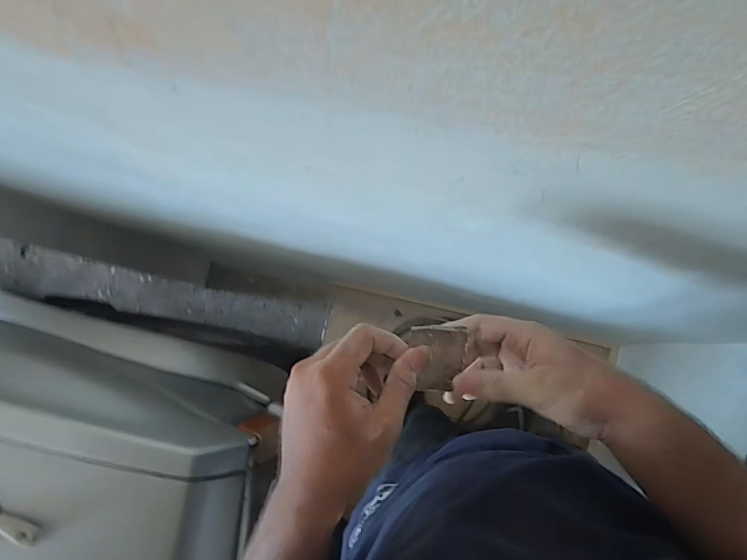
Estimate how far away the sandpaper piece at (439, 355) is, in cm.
32.8
